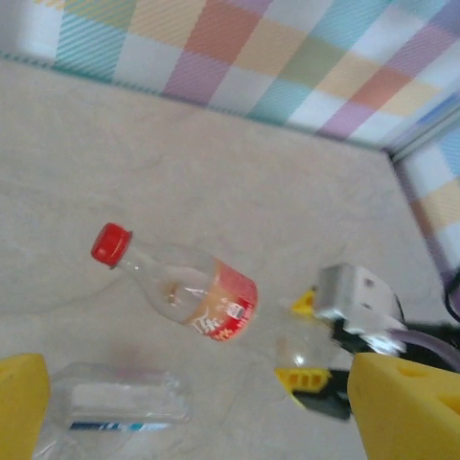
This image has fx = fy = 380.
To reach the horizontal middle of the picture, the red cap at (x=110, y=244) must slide right.
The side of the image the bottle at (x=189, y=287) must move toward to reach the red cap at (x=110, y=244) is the left.
